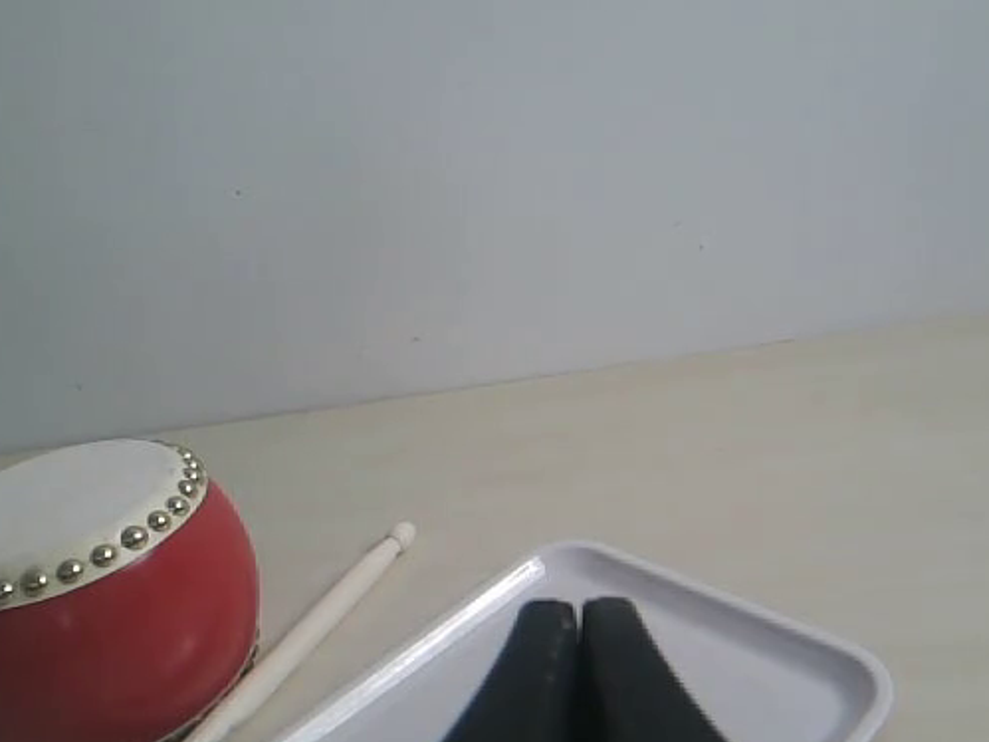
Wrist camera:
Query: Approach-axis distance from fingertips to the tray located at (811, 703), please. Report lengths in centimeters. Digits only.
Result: 22.1
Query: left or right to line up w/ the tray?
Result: right
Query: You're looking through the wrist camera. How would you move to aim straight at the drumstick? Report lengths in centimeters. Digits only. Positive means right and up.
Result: [-13.7, -20.1]
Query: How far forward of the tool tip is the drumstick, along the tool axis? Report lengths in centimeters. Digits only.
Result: 26.6
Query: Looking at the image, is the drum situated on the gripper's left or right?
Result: left
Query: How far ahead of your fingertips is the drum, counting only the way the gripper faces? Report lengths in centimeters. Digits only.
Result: 22.7
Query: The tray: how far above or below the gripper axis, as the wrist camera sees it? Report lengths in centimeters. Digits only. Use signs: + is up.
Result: -17.5
